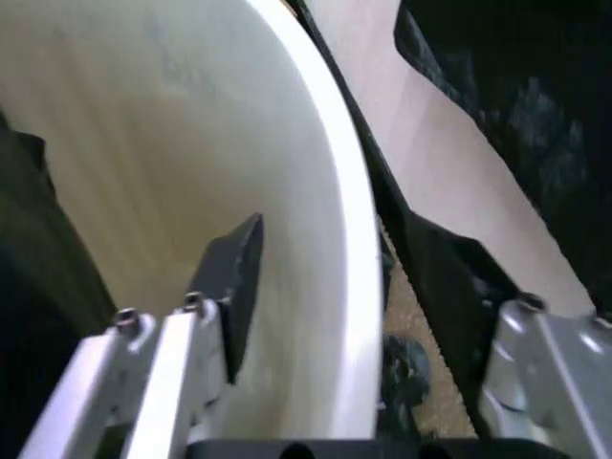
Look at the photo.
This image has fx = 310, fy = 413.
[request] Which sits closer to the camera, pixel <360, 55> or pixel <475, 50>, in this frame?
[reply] pixel <475, 50>
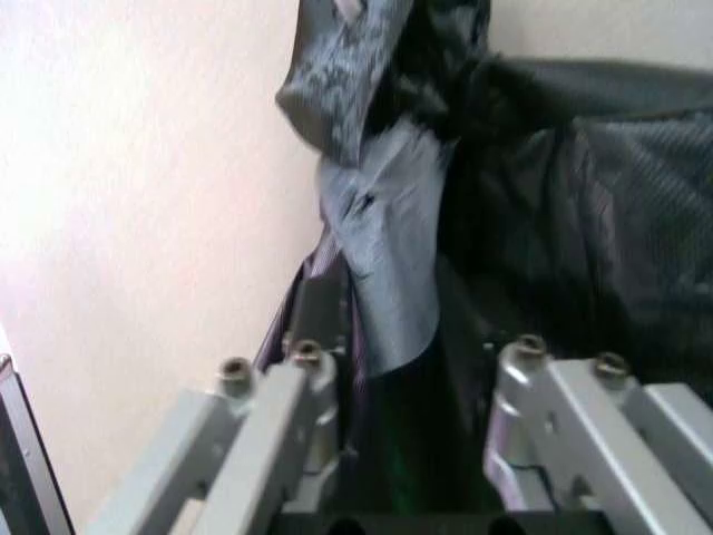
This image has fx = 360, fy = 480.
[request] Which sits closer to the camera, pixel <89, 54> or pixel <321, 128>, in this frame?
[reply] pixel <321, 128>
